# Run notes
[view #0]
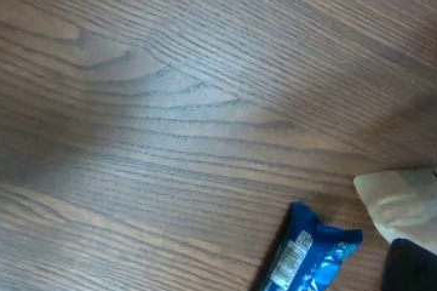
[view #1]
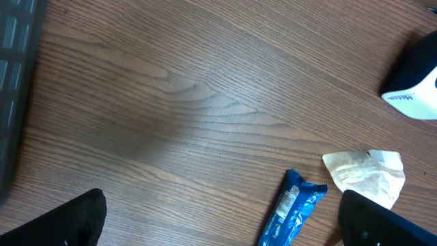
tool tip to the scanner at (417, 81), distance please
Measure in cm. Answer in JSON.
{"value_cm": 35.1}
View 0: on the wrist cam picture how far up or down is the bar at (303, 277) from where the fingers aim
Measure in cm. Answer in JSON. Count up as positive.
{"up_cm": -17.6}
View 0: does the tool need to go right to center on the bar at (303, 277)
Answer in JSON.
{"value": true}
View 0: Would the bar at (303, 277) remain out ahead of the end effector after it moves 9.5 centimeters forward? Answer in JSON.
{"value": true}
